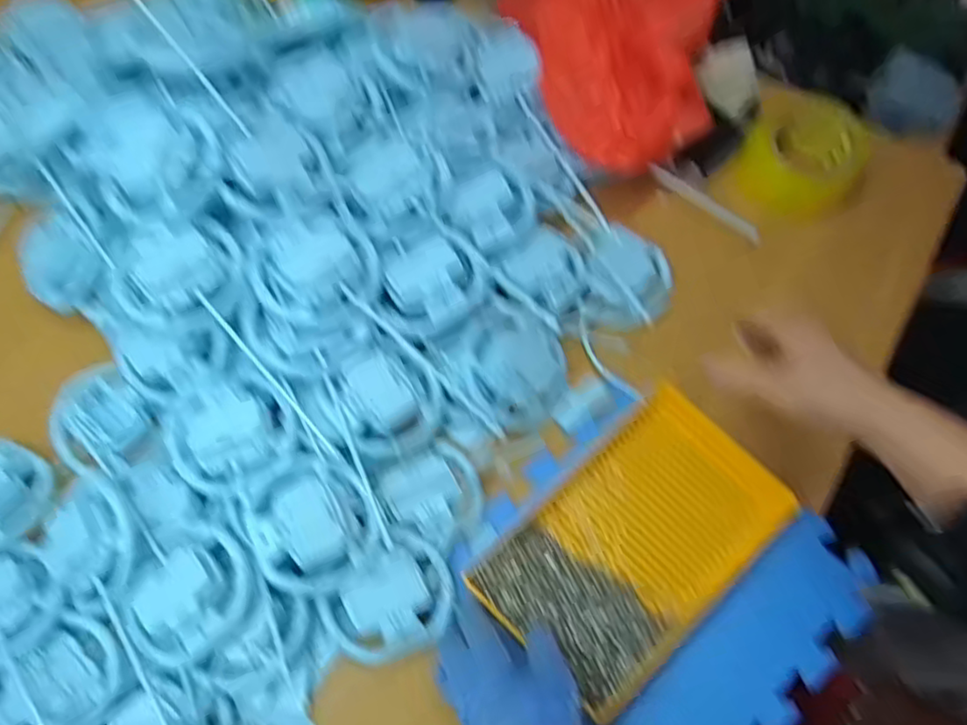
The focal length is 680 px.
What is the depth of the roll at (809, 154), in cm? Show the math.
Endpoints: (828, 100), (775, 216)
Real size ≈ 13.1 cm
Size in pixels = √((828 - 775)² + (216 - 100)²) = 128 px
Distance = focal length · real size / size in pixels = 680 · 13.1 / 128 = 69.6 cm
